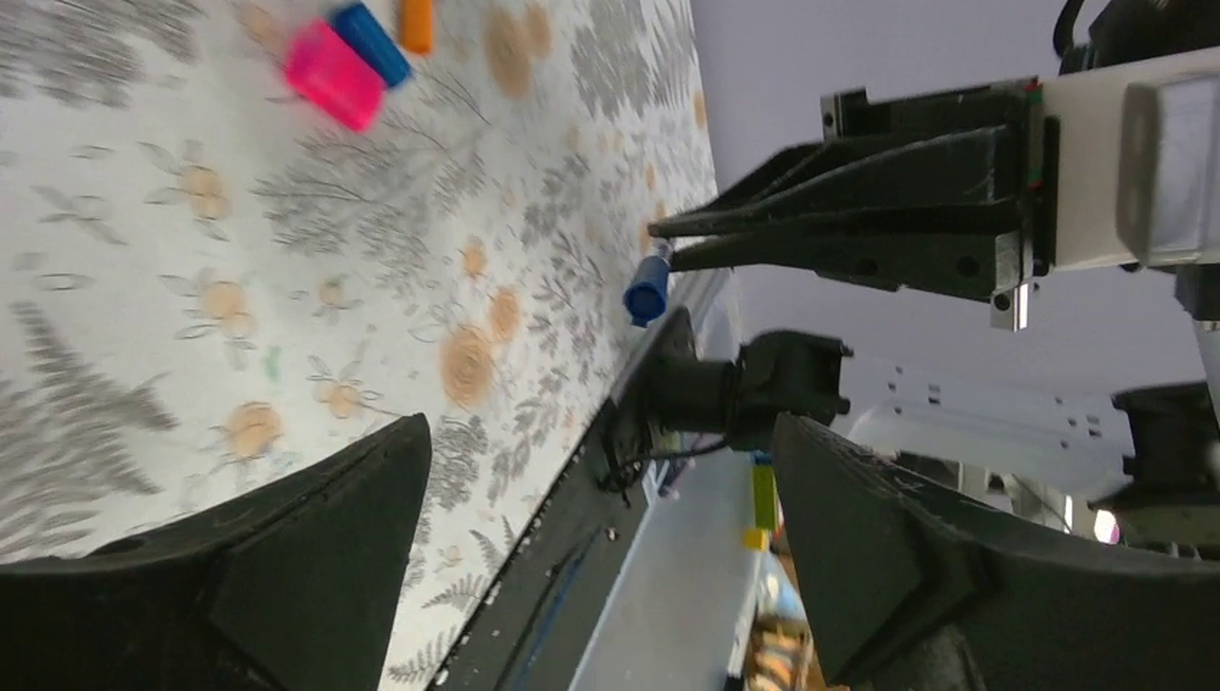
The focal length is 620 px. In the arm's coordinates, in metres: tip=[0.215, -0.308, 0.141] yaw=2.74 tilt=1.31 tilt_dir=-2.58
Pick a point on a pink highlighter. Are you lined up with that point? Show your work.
Pink highlighter: pixel (333, 78)
Where the gripper would land if it went straight down: (249, 415)
Gap right in the image ≈ 0.015 m
Gap up in the image ≈ 0.118 m
Image right, in the arm's axes = (cos(yaw), sin(yaw)) = (cos(2.74), sin(2.74)) = (-0.920, 0.391)
Image up, in the arm's axes = (-sin(yaw), cos(yaw)) = (-0.391, -0.920)
Move = gap right · image right + gap up · image up = 0.015 · (-0.920, 0.391) + 0.118 · (-0.391, -0.920) = (-0.060, -0.103) m
Target = tip + move = (0.215, -0.308) + (-0.060, -0.103) = (0.155, -0.411) m
Distance to move = √((-0.060)² + (-0.103)²) = 0.119 m
Lined up (within 0.02 m)? 0.119 ≥ 0.02, so no
